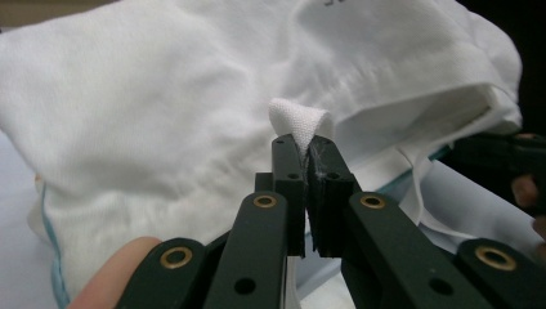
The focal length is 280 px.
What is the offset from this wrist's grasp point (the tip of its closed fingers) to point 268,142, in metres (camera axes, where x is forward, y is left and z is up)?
(0.085, 0.013, 0.011)

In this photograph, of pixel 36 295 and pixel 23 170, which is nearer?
pixel 36 295

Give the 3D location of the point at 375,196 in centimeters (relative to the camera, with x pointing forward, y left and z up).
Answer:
(7.7, -2.8, -1.1)

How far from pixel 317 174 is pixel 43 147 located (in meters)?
0.168

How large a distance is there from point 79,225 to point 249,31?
0.179m

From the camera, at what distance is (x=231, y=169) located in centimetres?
19.0

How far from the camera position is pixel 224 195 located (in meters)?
0.184

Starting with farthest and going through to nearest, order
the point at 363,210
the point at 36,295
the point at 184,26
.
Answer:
the point at 184,26 → the point at 36,295 → the point at 363,210

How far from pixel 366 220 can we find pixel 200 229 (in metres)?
0.132

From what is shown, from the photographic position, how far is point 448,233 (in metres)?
0.274

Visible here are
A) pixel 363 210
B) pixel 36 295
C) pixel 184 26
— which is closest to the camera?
pixel 363 210

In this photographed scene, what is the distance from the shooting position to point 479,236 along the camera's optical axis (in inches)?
11.04

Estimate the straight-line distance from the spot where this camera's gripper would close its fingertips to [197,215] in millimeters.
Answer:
97

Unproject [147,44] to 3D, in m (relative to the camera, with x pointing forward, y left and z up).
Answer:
(0.194, 0.087, 0.077)

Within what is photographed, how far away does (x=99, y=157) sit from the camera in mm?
172

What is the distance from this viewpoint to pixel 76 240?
0.162m

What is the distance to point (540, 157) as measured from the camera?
8.90 inches

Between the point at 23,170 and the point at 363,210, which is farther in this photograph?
the point at 23,170

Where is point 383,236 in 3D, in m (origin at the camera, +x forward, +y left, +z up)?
(0.061, -0.024, -0.018)

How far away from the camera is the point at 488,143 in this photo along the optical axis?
10.22 inches

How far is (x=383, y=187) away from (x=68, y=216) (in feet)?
0.685

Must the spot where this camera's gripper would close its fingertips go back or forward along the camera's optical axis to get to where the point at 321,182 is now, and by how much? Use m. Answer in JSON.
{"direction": "back", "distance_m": 0.029}

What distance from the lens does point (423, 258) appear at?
0.180ft

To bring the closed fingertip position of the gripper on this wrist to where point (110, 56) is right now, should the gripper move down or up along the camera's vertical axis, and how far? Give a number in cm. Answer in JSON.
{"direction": "up", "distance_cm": 6.8}

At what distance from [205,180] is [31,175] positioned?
148 mm

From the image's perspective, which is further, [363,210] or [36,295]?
[36,295]

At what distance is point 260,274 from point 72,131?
0.171m
